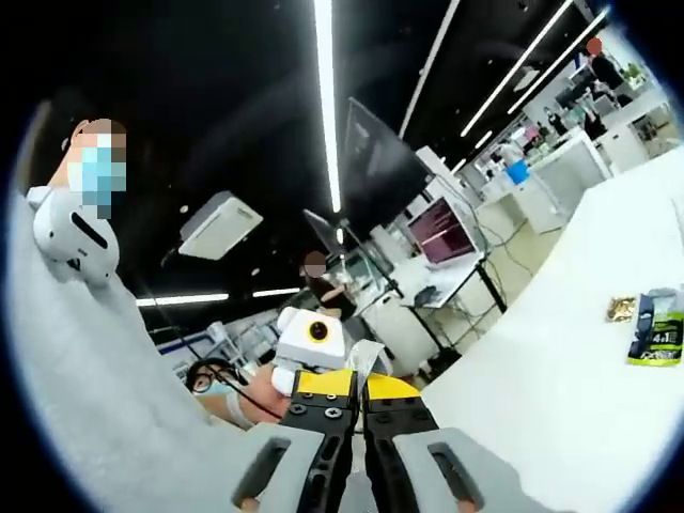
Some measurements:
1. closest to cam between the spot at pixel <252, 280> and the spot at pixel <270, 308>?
the spot at pixel <252, 280>
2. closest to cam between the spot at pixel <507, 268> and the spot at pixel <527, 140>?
the spot at pixel <507, 268>
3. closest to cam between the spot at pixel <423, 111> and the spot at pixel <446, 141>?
the spot at pixel <423, 111>
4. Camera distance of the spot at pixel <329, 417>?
about 6 centimetres
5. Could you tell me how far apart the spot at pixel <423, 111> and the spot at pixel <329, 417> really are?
about 434 centimetres
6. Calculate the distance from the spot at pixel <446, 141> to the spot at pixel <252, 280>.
about 560 centimetres
